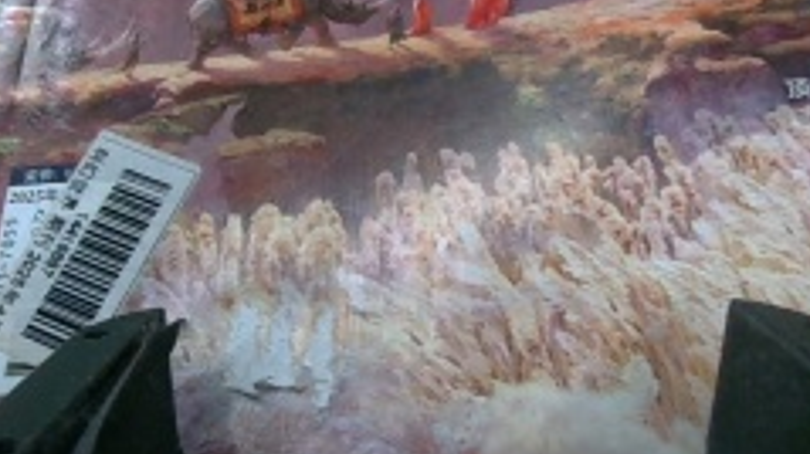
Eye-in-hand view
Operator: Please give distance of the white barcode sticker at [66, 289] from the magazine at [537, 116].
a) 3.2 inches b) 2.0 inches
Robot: a
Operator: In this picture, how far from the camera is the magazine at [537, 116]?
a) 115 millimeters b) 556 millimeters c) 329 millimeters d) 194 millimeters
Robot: a
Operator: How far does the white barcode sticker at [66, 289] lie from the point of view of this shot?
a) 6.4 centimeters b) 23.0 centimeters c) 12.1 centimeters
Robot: c
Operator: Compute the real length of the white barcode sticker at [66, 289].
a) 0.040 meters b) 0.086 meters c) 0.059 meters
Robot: a
